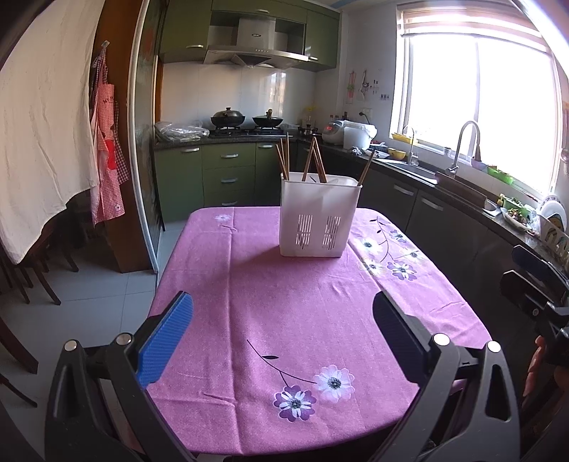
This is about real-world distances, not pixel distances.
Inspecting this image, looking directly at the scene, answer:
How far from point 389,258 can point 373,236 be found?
0.096 metres

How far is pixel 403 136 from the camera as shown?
1431 millimetres

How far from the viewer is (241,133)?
182.7cm

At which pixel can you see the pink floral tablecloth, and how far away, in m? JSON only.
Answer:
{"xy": [285, 313], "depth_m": 0.317}

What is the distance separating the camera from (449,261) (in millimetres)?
782

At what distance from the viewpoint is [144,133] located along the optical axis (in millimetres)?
1239

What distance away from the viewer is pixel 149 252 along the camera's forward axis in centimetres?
125.7

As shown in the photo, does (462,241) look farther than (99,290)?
No

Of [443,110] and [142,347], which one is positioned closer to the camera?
[142,347]

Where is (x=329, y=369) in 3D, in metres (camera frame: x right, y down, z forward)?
(0.060, 0.174, 0.235)

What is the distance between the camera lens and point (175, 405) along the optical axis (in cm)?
16.9

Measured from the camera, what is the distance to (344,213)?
0.395m

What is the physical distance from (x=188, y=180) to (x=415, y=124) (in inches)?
78.48

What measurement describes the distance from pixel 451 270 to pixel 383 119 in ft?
4.647

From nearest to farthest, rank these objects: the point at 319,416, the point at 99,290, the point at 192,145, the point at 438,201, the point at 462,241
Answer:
1. the point at 319,416
2. the point at 462,241
3. the point at 438,201
4. the point at 99,290
5. the point at 192,145

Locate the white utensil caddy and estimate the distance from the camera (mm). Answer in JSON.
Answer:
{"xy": [320, 217], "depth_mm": 397}

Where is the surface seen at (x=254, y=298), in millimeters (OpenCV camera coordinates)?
(-44, 105, 340)

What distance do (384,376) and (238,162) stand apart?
1.850 m

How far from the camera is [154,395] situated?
17.2 cm
